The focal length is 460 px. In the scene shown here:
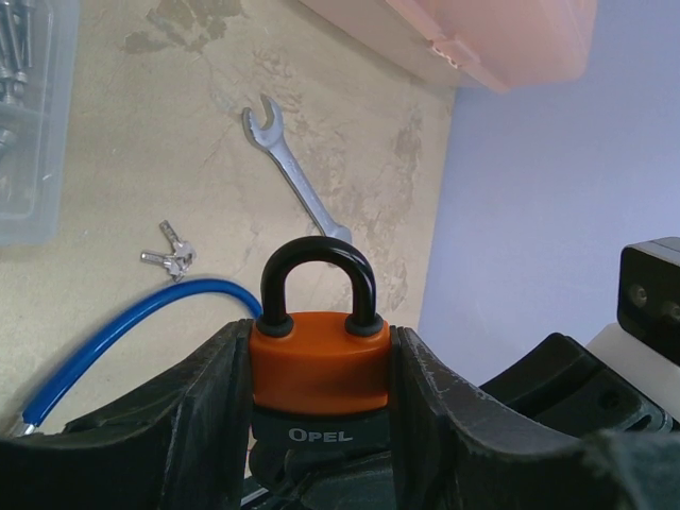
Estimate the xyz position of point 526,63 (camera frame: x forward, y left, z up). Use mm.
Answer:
(512, -211, 217)

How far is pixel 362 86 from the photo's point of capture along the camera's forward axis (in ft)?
1.769

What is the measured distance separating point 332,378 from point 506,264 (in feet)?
2.302

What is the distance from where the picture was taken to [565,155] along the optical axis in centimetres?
72.6

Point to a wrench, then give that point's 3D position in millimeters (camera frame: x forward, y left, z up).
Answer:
(300, 186), at (464, 40, 69)

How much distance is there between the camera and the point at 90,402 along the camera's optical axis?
31.9 cm

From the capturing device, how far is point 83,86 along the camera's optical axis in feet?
0.932

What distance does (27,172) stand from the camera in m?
0.228

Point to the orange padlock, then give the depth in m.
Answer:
[319,360], 0.123 m

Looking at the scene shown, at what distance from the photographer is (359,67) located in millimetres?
528

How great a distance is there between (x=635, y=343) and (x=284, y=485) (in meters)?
0.157

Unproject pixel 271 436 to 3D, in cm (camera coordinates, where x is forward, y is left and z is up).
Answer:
(12.8, 1.9, -5.1)

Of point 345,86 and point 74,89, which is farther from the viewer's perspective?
point 345,86

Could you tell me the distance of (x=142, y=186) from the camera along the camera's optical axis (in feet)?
1.076

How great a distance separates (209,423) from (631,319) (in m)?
0.184

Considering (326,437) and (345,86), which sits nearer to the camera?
(326,437)

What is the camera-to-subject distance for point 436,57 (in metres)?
0.496

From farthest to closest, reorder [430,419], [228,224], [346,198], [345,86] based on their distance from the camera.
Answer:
1. [346,198]
2. [345,86]
3. [228,224]
4. [430,419]

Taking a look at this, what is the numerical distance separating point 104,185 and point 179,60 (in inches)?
4.26
